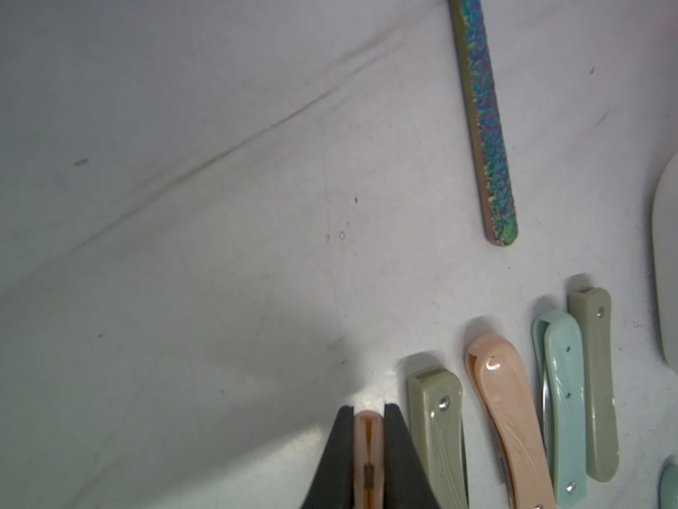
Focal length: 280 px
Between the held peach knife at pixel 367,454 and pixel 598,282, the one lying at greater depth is pixel 598,282.
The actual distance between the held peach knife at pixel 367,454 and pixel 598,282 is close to 151 mm.
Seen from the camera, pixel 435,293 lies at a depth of 111 mm.
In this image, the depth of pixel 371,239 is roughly 101 mm.
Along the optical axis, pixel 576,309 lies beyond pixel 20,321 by 56 mm.
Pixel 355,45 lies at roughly 93 mm from the camera.
